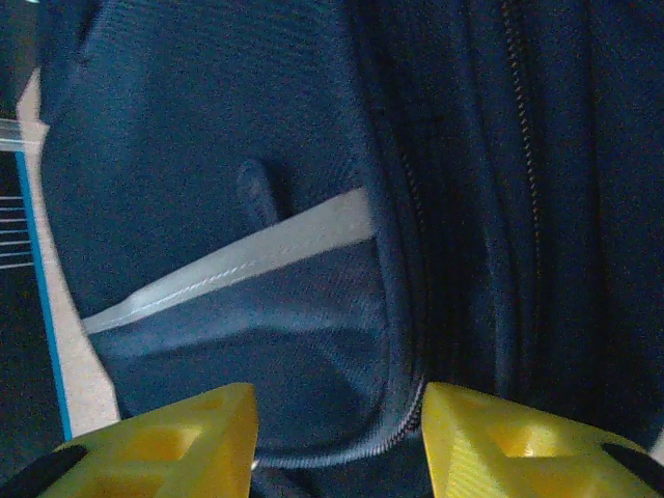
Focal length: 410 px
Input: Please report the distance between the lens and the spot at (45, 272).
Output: about 59.1 centimetres
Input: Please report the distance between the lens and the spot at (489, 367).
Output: about 9.6 centimetres
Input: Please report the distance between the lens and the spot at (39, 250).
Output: about 63.8 centimetres
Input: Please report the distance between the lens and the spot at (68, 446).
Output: about 6.5 centimetres
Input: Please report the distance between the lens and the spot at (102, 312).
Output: about 22.0 centimetres
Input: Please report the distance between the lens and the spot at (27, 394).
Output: about 62.1 centimetres
